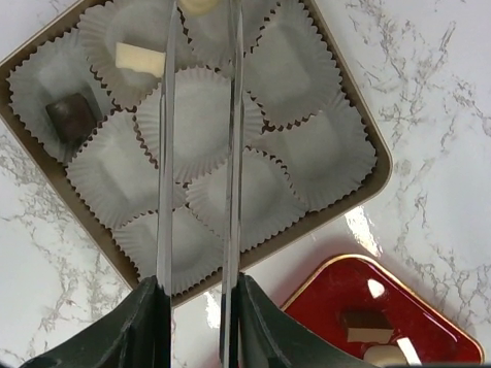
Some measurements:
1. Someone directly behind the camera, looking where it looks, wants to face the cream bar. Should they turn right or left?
left
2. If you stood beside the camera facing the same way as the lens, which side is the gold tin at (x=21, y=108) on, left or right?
left
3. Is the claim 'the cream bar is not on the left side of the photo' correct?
no
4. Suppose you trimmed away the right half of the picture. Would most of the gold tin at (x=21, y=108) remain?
yes
